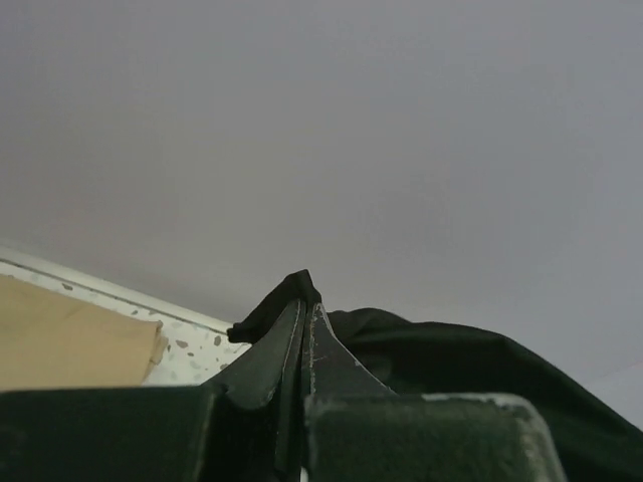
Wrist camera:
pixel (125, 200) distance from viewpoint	0.52 m.
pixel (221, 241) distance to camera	0.57 m.
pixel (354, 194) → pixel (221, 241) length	0.21 m.
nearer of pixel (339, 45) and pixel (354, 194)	Pixel (339, 45).
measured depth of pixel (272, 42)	0.37 m.
